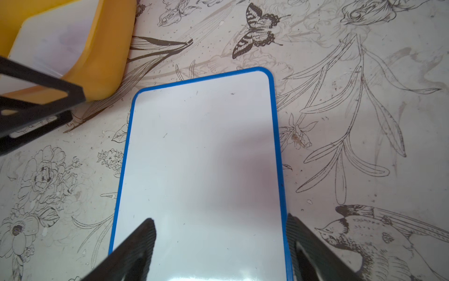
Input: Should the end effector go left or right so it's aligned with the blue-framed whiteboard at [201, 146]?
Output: Left.
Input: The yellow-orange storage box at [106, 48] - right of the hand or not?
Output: No.
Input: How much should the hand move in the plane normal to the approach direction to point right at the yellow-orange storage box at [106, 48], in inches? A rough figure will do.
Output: 7 in to the left and 4 in up.
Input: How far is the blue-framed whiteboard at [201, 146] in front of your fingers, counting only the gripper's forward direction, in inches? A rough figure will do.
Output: Around 4 in.
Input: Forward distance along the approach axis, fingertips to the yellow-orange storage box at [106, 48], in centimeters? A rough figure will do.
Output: Around 19 cm.
